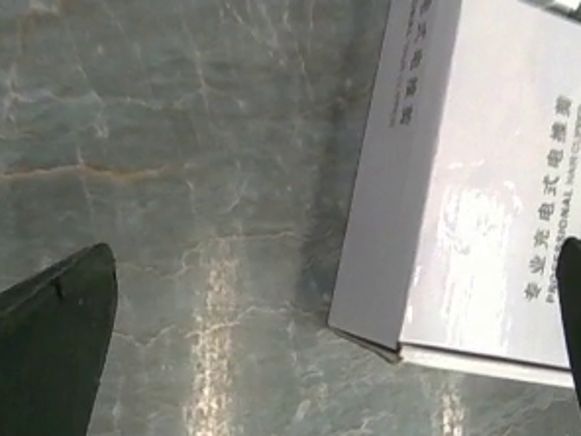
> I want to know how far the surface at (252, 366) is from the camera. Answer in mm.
328 millimetres
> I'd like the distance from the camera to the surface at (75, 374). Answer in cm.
13.1 centimetres
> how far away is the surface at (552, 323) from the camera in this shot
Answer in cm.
31.1 centimetres
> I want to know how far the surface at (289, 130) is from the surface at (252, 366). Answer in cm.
10.1 centimetres
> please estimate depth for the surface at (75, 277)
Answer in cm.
13.1 centimetres
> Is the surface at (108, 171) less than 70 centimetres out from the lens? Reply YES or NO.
YES
